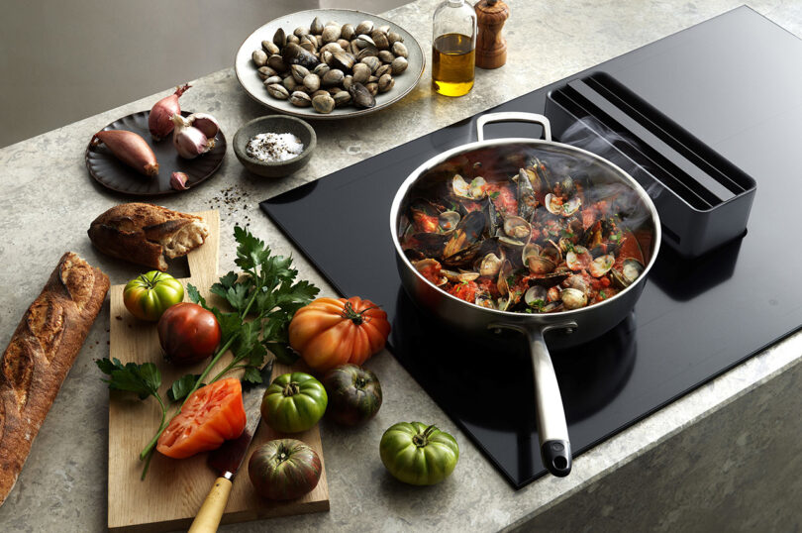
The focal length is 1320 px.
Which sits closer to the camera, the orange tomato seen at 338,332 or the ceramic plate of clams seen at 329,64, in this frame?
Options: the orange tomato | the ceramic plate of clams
the orange tomato
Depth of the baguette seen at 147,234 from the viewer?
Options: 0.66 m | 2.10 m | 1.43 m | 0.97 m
1.43 m
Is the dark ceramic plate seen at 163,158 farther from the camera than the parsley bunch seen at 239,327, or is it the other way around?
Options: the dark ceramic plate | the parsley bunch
the dark ceramic plate
